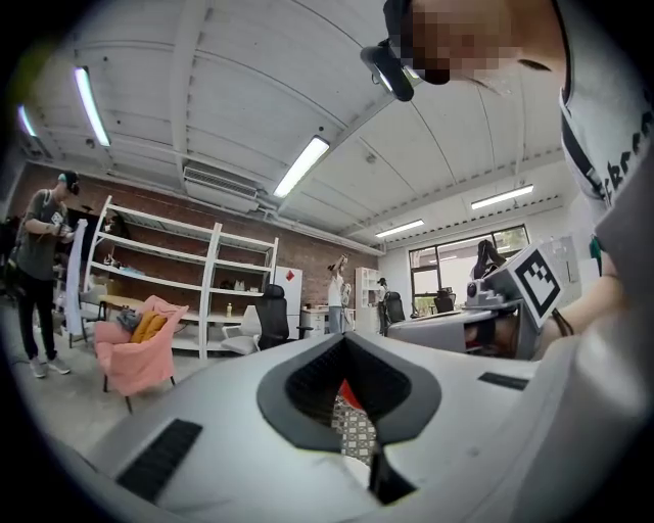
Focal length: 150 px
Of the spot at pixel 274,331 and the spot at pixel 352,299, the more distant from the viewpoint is the spot at pixel 352,299.
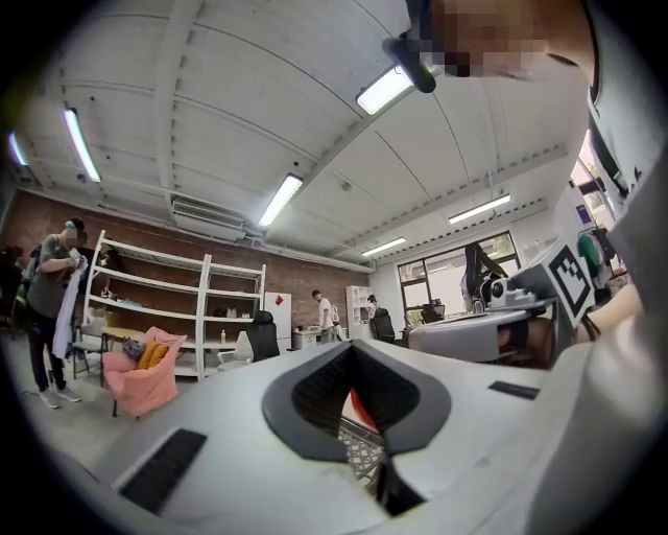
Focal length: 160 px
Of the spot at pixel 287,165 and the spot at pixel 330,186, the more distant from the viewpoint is the spot at pixel 330,186.
